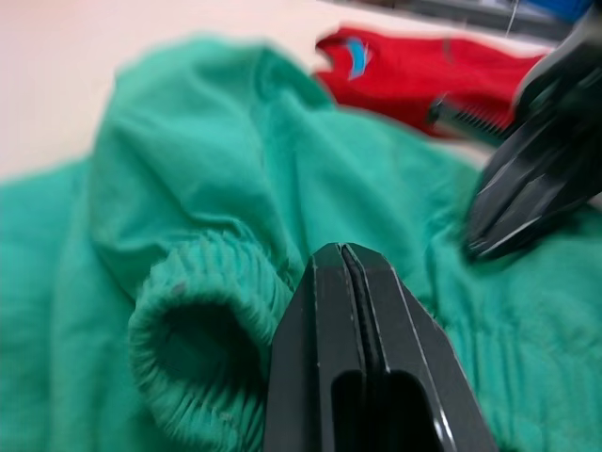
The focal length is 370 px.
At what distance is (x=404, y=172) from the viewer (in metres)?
0.135

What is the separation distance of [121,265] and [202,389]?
39mm

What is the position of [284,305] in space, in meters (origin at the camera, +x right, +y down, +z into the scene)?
(-0.004, 0.017, 0.079)

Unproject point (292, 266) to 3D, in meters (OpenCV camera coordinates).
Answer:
(-0.002, 0.010, 0.094)

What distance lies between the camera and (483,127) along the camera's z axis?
0.163 m

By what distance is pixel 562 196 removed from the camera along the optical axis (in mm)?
124

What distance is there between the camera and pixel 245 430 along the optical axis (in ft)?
0.218

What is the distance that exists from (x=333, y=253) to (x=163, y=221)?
4.5cm

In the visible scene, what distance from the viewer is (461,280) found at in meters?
0.106

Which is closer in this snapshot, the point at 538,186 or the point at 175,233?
the point at 175,233

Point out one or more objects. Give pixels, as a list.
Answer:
- gathered waistband (189,312)

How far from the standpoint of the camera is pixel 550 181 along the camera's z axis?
5.02 inches

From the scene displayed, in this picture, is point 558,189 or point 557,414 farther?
point 558,189

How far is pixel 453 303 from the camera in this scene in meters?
0.101

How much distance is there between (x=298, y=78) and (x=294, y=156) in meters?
0.049

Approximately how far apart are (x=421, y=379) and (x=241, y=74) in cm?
12.3

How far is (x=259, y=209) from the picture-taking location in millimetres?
97
